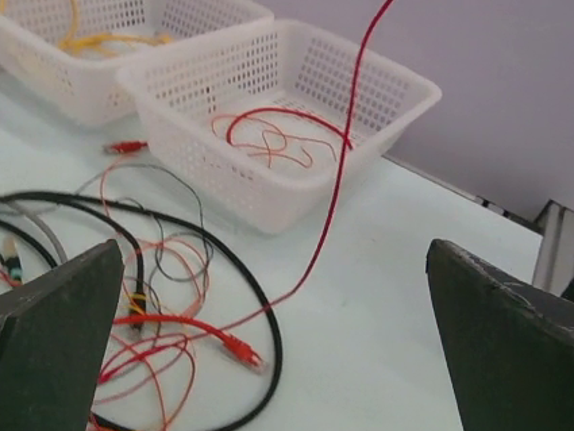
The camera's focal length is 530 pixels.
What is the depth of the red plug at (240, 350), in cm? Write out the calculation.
Actual span ≈ 3.9 cm
Opposite edges: (225, 339), (263, 367)
Span in the image = √((263 - 225)² + (367 - 339)²) = 47 px
Distance from the camera = focal length · actual span / span in the image = 530 · 3.9 / 47 = 44.0 cm
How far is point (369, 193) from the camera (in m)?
0.656
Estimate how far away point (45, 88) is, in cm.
62.2
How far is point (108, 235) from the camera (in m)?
0.514
